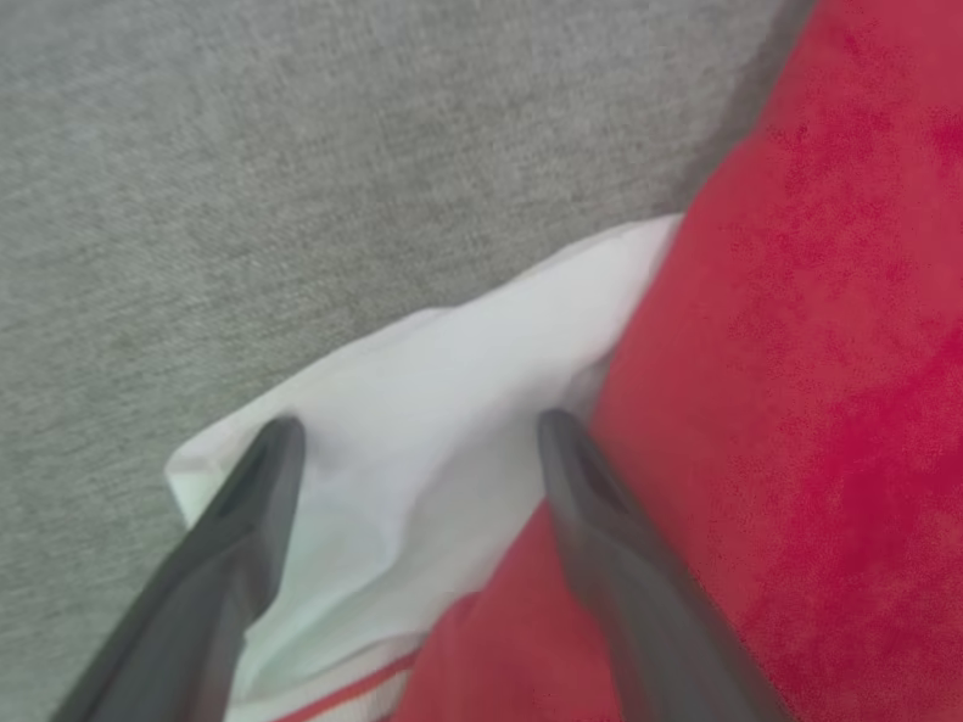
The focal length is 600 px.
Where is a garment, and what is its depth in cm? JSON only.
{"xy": [419, 404], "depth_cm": 10.4}
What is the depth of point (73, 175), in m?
0.10
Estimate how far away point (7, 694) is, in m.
0.11
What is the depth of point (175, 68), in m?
0.10
